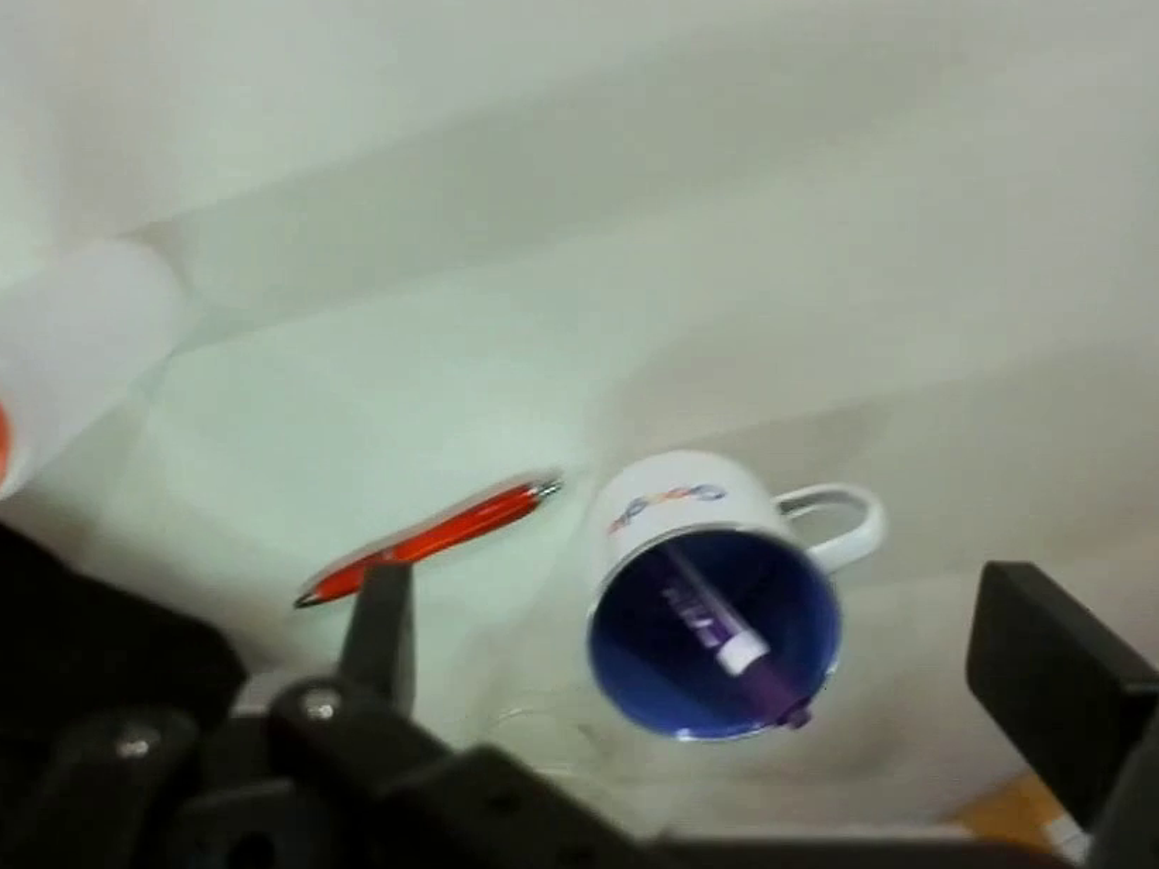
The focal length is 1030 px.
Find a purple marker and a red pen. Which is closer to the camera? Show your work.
Purple marker: at (729, 638), depth ≈ 40.9 cm
Red pen: at (491, 511), depth ≈ 45.7 cm
Comparison: 40.9 < 45.7
Closer to the camera: purple marker
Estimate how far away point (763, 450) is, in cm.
45.6
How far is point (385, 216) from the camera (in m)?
0.418
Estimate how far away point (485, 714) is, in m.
0.513
